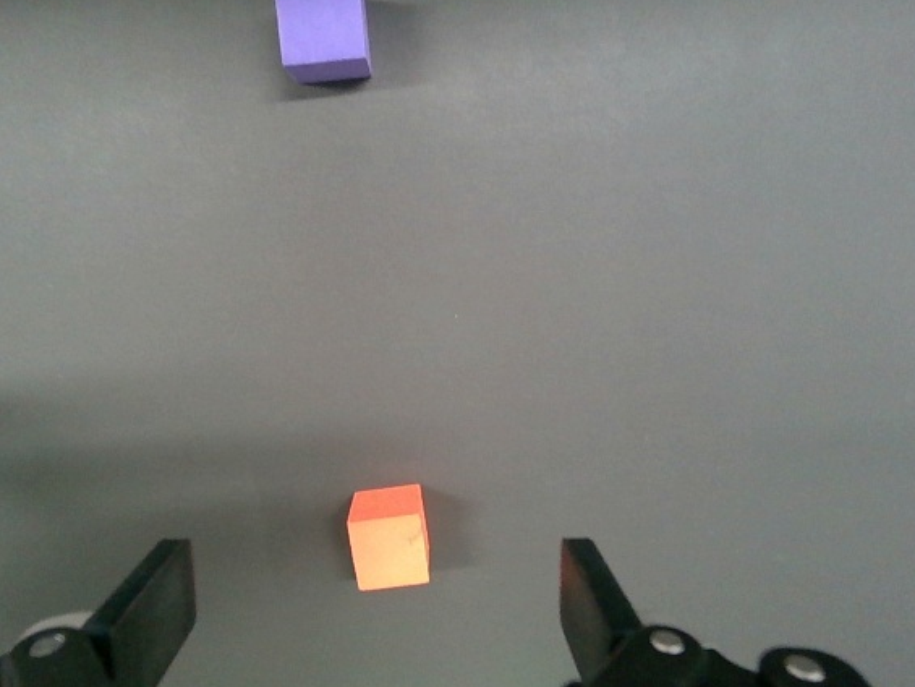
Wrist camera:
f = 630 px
camera proximity the orange block @ (387, 535) vs the purple block @ (321, 21)	the purple block
the orange block @ (387, 535) width, estimated	6.7 cm
